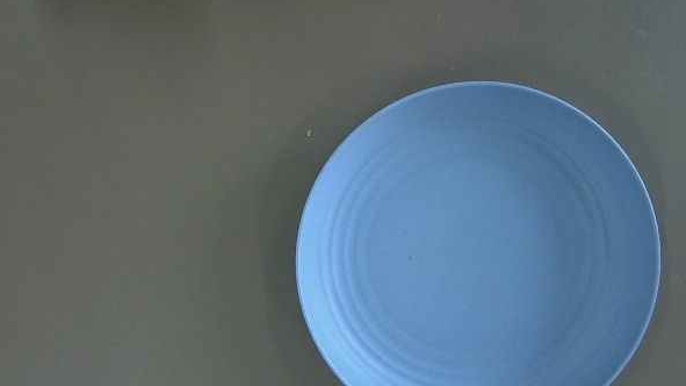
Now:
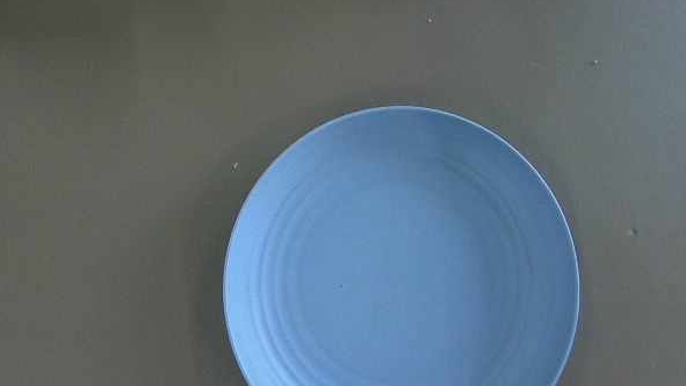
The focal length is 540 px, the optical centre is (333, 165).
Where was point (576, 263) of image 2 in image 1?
[659, 250]
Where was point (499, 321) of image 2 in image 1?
[569, 302]
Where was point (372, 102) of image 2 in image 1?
[452, 70]
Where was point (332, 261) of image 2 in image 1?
[402, 233]
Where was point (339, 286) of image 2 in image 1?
[408, 258]
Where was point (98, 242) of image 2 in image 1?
[177, 203]
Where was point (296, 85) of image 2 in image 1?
[373, 50]
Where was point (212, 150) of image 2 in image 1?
[286, 117]
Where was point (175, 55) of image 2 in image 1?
[250, 16]
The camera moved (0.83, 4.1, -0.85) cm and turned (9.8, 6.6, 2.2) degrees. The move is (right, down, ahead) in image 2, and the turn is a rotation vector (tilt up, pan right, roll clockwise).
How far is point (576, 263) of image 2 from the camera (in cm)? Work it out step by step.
Match in image 1: (659, 250)
Lens distortion: small
Corrected for the turn = (659, 250) rotated by (-9.8, -6.6, -2.2) degrees = (595, 329)
Disparity in y = 329 - 263 = 66 px
Pixels from centre = 329 - 165 = 164 px
Depth = (focal length * move down - pixels from centre * move ahead) / disparity = (540 * 4.1 - 164 * (-0.85)) / 66 = (2214 - (-139.4)) / 66 = 2353.4 / 66 = 35.7 cm
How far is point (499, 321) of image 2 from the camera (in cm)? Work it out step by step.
Match in image 1: (569, 302)
Lens distortion: small
Corrected for the turn = (569, 302) rotated by (-9.8, -6.6, -2.2) degrees = (516, 389)
Disparity in y = 389 - 321 = 68 px
Pixels from centre = 389 - 165 = 224 px
Depth = (focal length * move down - pixels from centre * move ahead) / disparity = (540 * 4.1 - 224 * (-0.85)) / 68 = (2214 - (-190.4)) / 68 = 2404.4 / 68 = 35.4 cm
